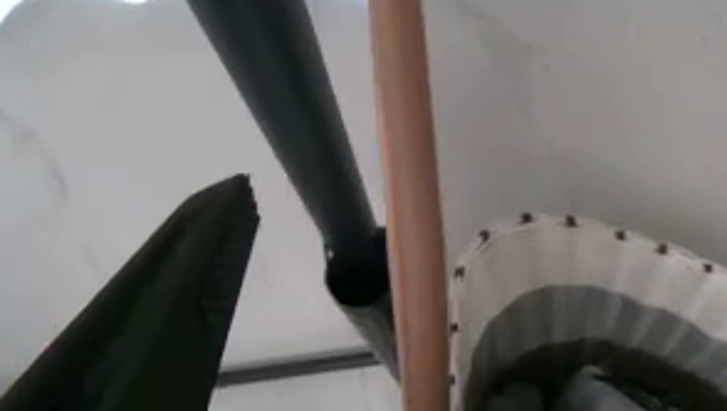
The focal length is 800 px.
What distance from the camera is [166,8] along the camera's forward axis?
3.985 feet

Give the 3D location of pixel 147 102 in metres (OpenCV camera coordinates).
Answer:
(-0.292, -0.141, 1.174)

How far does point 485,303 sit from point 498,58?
55.2cm

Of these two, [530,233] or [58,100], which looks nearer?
[530,233]

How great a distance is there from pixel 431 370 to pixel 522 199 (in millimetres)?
944

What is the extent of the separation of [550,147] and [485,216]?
136 millimetres

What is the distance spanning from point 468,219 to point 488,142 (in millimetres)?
115

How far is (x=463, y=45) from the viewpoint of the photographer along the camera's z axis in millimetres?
1152

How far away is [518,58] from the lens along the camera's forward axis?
113.7 centimetres

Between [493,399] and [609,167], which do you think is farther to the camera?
[609,167]

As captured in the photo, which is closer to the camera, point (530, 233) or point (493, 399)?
point (530, 233)

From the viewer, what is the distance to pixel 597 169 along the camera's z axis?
1080 millimetres

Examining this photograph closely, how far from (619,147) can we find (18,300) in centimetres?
81.9

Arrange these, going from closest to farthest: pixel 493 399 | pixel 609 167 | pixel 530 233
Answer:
pixel 530 233
pixel 493 399
pixel 609 167

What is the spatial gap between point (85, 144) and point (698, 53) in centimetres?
87.2

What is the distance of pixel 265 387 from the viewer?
40.77 inches

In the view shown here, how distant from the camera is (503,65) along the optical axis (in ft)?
3.730

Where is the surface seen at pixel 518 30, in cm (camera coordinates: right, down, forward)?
(22.5, -25.4, 115.0)

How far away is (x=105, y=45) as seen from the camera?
120.5cm

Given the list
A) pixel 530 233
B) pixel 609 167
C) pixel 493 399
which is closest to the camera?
pixel 530 233

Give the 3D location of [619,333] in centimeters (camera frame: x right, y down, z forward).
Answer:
(27.2, 13.6, 82.2)

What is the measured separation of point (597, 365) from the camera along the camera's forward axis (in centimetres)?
93.0

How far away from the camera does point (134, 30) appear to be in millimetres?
1207
